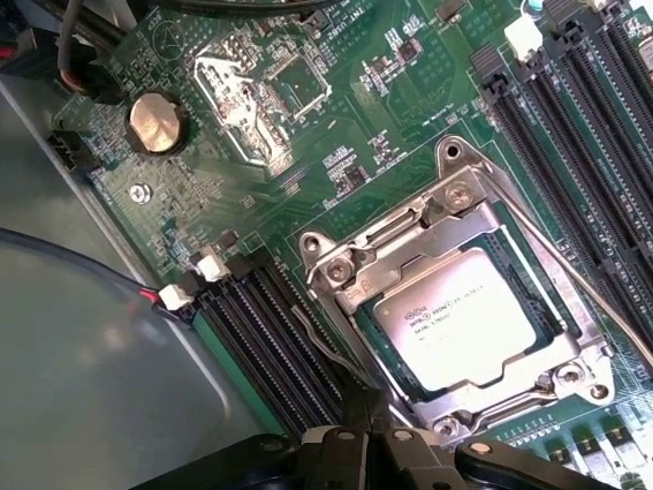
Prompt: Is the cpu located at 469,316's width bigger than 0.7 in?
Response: yes

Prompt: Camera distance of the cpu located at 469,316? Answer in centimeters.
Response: approximately 14.9 cm

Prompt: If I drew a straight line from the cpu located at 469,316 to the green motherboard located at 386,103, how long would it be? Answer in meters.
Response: approximately 0.074 m

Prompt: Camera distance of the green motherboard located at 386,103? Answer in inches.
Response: approximately 5.7 in

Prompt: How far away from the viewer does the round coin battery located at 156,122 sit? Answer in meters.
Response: approximately 0.160 m

